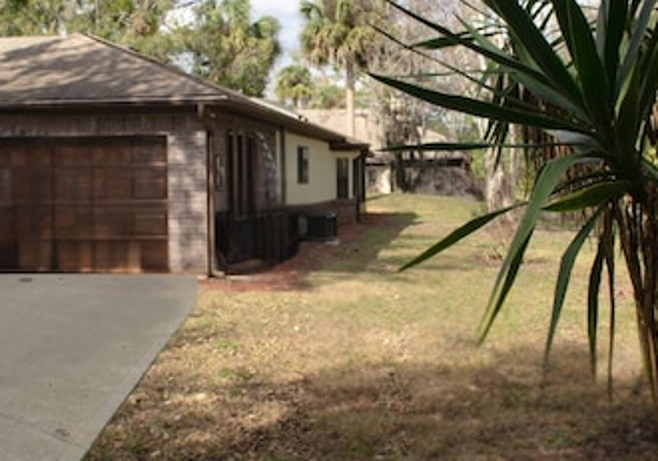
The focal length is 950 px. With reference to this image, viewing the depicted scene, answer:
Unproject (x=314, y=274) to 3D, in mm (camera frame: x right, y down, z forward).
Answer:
(-252, 735, 16162)

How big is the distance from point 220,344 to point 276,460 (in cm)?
375

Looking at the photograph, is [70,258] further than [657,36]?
Yes

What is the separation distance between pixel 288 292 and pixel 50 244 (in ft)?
14.0

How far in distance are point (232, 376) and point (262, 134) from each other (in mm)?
11228

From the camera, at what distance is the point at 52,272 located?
50.6ft

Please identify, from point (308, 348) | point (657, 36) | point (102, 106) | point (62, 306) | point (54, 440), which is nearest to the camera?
point (657, 36)

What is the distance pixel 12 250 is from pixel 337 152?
1616cm

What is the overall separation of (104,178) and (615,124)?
1305 cm

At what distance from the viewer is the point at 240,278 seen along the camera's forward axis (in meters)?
15.0

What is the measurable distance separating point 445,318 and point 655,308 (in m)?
8.66

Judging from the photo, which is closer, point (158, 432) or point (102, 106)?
point (158, 432)

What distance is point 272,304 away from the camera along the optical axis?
12.8 meters

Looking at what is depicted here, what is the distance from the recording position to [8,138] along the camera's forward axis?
50.6 ft

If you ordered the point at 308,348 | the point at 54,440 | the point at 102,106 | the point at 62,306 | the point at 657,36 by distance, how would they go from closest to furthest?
the point at 657,36, the point at 54,440, the point at 308,348, the point at 62,306, the point at 102,106

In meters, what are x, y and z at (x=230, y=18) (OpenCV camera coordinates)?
(-4.27, -9.15, 40.76)

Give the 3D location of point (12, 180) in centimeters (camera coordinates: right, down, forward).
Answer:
(-515, -82, 1555)

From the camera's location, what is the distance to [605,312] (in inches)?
459

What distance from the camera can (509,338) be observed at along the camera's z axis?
1057 cm

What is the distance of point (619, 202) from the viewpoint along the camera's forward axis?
3159 millimetres

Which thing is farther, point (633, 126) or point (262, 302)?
point (262, 302)

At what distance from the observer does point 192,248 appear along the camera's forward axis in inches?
585

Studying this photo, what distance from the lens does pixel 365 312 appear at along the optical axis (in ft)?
40.4
